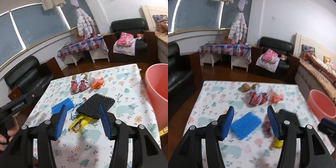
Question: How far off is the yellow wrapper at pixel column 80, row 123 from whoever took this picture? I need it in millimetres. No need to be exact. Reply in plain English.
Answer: In camera coordinates, the yellow wrapper at pixel column 80, row 123 has a depth of 204 millimetres.

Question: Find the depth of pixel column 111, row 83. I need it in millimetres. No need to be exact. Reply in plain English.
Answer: In this image, the depth of pixel column 111, row 83 is roughly 317 millimetres.

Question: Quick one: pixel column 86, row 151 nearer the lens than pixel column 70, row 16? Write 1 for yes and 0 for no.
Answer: 1

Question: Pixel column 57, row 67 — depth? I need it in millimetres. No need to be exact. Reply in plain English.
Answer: The estimated depth of pixel column 57, row 67 from the camera is 1222 millimetres.

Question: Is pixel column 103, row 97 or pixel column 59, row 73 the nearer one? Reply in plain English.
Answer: Comparing how far pixel column 103, row 97 and pixel column 59, row 73 are from the camera, the nearer is pixel column 103, row 97.

